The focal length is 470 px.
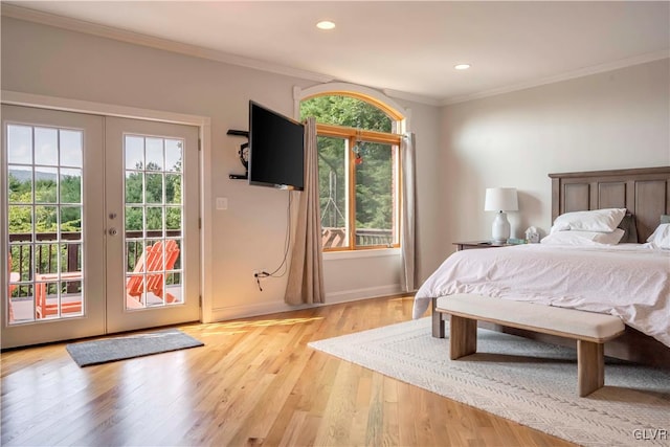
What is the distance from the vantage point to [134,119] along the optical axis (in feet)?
13.3

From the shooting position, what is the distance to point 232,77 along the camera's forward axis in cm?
458

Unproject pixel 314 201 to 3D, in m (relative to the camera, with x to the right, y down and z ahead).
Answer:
(-0.22, -0.23, 5.03)

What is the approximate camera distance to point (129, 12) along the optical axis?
3549 mm

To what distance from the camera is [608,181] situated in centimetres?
483

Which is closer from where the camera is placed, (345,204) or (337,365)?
(337,365)

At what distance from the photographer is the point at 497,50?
4410 mm

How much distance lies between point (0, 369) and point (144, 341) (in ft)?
3.08

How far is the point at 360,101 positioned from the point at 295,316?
2742 mm

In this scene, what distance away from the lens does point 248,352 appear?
3.52 m

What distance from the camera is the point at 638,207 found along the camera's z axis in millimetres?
4602

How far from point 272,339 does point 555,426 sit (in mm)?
2241

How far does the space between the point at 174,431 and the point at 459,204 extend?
4.90 meters

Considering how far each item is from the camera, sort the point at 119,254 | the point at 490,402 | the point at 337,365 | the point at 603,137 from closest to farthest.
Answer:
the point at 490,402
the point at 337,365
the point at 119,254
the point at 603,137

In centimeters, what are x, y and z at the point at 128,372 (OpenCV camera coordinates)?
(-133, 96, 305)

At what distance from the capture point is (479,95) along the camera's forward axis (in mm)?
6004

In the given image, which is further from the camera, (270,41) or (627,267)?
(270,41)

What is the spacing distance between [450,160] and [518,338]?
317cm

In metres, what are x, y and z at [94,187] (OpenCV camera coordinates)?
(-1.97, -0.29, 3.88)

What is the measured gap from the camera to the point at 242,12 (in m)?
3.52

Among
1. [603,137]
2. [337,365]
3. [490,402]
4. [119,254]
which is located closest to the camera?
[490,402]

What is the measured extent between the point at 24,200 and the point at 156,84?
4.67ft
